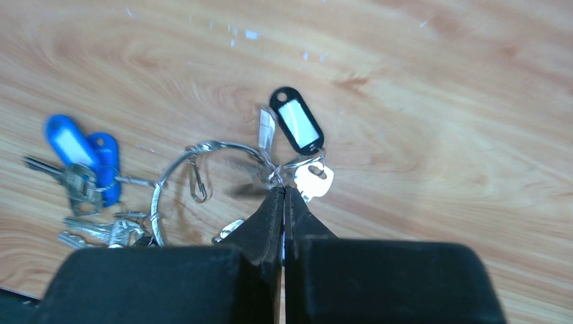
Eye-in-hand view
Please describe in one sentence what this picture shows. A dark gripper is positioned over a large ring of keys with black and blue tags, lying on a light brown surface.
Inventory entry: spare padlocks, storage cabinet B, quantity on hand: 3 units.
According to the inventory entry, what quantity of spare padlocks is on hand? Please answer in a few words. 3 units
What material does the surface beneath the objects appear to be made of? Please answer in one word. Wood
The black tag at (297,121) — how wide is it in reality? Reply in plain English. Just about 22 mm.
Need the black tag at (297,121)'s length. Reply in plain English. I'd guess 49 mm.
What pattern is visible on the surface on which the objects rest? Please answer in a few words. Wood grain with darker knots
